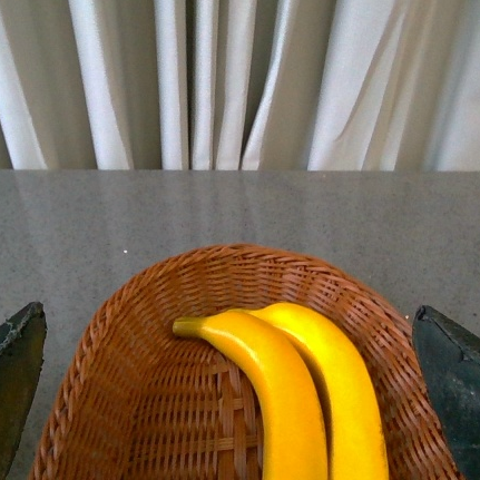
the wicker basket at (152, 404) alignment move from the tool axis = Left: 4 cm and down: 21 cm
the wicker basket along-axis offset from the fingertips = 14 cm
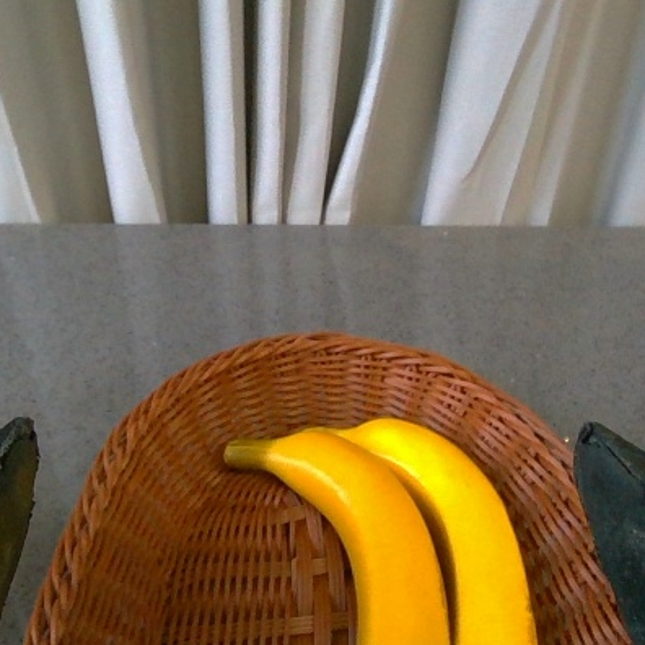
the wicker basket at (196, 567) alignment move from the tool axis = Left: 4 cm and down: 21 cm
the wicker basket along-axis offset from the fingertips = 14 cm
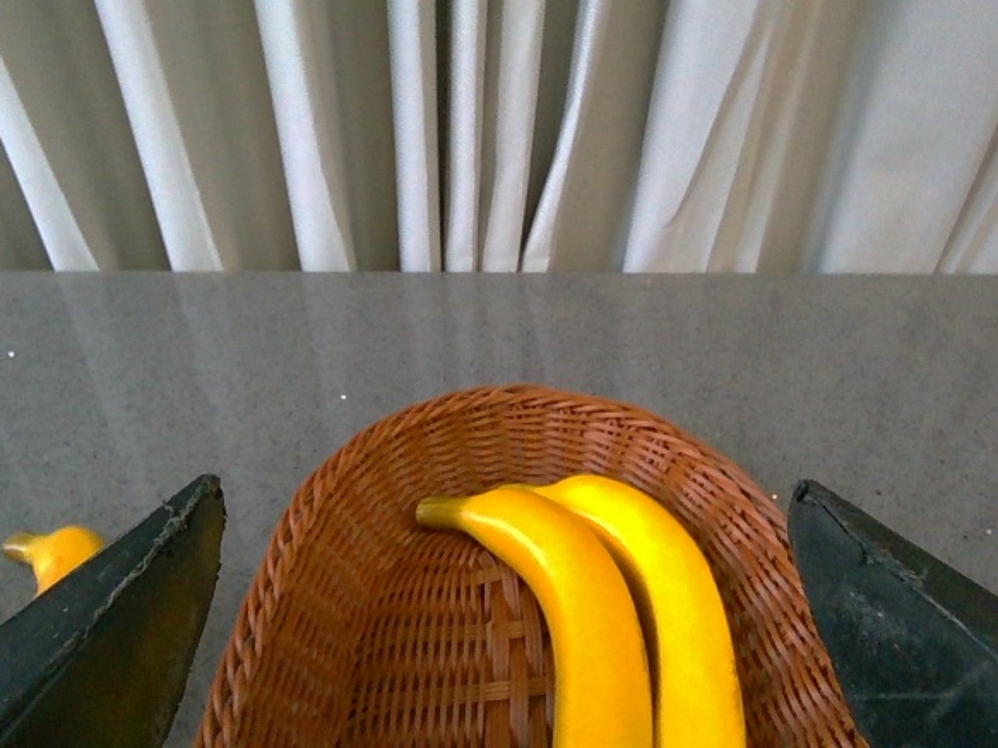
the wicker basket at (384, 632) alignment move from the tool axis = Left: 4 cm and down: 21 cm
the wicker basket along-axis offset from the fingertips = 14 cm
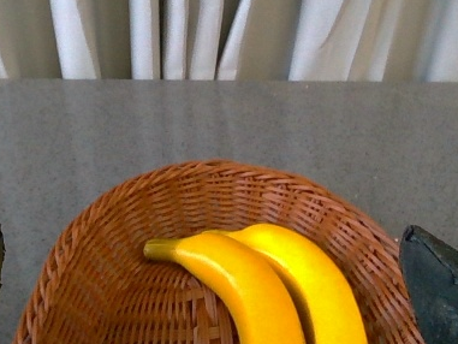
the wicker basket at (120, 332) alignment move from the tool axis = Left: 4 cm and down: 21 cm
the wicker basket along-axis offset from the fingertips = 14 cm
